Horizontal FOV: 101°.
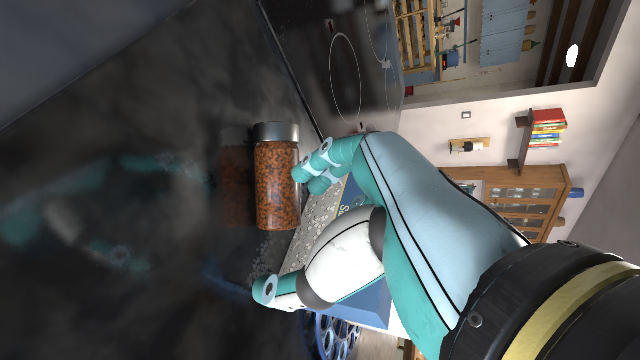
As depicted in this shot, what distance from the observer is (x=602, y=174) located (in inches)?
111.52

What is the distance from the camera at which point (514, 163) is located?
2960mm

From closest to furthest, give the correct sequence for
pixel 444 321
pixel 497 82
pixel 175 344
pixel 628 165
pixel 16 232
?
pixel 444 321 → pixel 16 232 → pixel 175 344 → pixel 628 165 → pixel 497 82

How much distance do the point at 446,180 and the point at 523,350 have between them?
2.43 inches

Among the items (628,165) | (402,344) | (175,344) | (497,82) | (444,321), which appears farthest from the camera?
(497,82)

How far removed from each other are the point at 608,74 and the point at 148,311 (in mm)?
3268

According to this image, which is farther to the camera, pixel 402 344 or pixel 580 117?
pixel 402 344

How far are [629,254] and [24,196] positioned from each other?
12.513ft

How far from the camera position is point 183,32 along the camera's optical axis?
185mm

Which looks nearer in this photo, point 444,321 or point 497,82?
point 444,321

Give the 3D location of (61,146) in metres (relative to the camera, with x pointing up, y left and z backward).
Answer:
(0.016, 0.125, -0.127)

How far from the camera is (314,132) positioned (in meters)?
0.368

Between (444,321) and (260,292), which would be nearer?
(444,321)

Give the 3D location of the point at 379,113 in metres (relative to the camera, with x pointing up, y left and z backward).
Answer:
(0.168, -0.150, -0.664)

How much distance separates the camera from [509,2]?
13.894 feet

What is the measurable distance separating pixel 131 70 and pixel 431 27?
384.7cm

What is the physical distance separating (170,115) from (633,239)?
12.080 feet

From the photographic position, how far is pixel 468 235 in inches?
2.83

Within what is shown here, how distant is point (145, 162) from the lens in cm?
16.2

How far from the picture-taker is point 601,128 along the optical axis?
2.469 meters

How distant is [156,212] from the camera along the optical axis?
0.168 meters

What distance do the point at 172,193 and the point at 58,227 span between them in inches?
2.32

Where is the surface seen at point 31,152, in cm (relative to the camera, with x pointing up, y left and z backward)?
(1.2, 12.9, -11.8)
